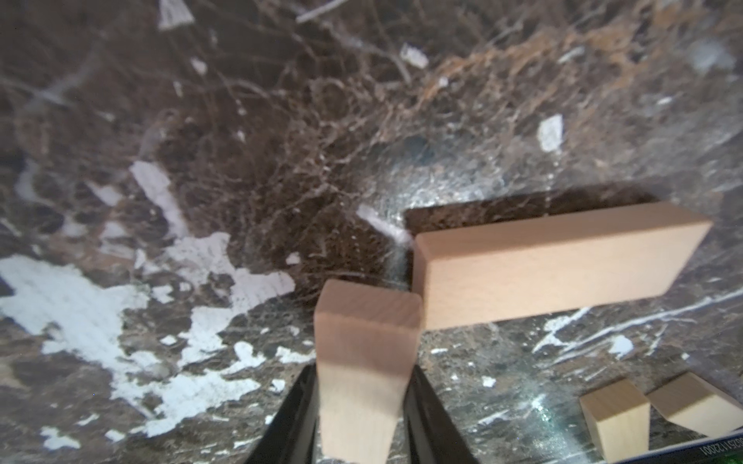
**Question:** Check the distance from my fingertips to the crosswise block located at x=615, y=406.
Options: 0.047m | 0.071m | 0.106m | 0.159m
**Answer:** 0.159m

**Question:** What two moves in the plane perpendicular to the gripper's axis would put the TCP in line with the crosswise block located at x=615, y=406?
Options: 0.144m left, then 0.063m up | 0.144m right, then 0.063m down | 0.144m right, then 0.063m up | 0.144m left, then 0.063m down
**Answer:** 0.144m right, then 0.063m down

